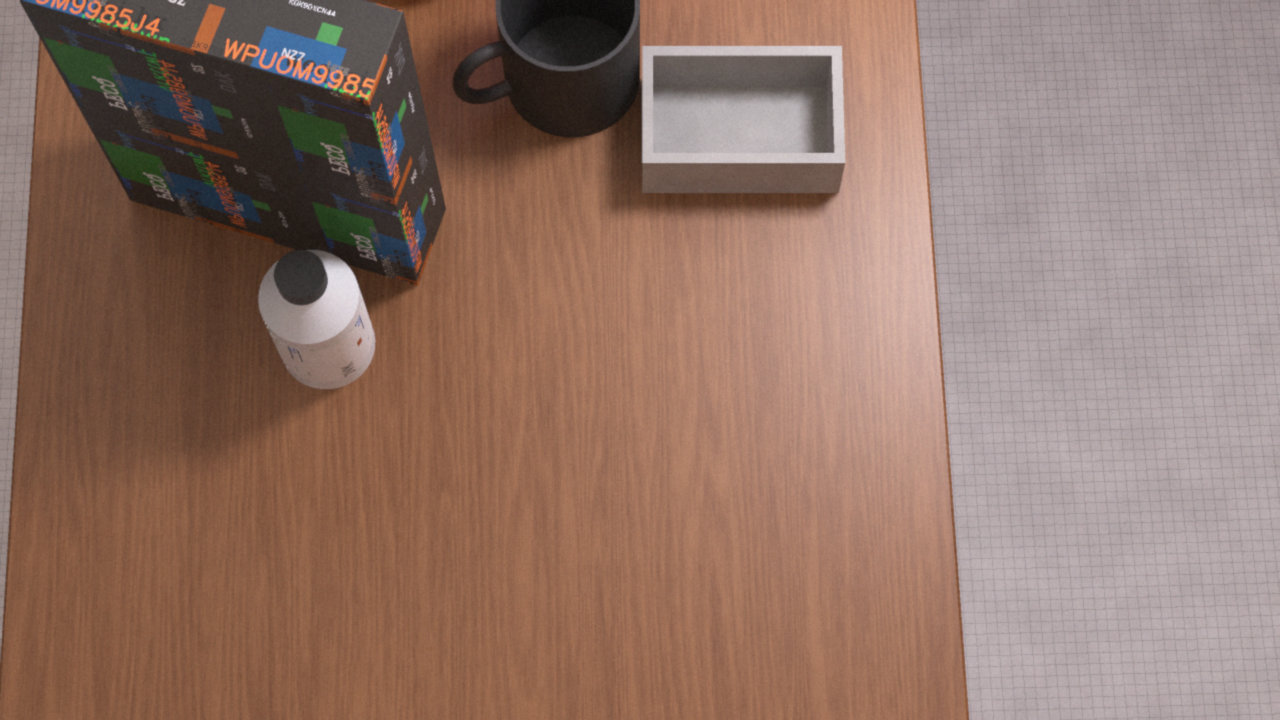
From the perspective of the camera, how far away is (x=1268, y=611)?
89.69 inches

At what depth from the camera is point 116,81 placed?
1282mm

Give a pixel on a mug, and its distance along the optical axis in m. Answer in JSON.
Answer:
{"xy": [562, 44], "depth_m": 1.509}

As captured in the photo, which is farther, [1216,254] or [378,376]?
[1216,254]

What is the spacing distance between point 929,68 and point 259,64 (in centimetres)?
137.7

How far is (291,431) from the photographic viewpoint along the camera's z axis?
1429 mm

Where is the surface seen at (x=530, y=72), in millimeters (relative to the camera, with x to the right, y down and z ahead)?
(-68, -179, 1415)

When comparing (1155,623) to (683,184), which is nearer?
(683,184)

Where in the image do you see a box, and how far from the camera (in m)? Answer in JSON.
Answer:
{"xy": [260, 118], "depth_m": 1.267}

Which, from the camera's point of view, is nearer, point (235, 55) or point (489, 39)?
point (235, 55)

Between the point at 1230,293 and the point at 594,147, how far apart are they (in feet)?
3.636

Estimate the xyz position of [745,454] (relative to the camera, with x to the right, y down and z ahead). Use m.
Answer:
(0.066, 0.059, 1.423)

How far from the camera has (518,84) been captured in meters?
1.448

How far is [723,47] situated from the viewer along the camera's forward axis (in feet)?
4.786

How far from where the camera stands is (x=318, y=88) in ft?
3.937

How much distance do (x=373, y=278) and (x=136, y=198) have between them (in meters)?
0.163

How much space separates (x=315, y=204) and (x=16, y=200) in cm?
115.0

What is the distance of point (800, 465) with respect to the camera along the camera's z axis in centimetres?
142.1

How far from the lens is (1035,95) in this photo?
2.459 meters
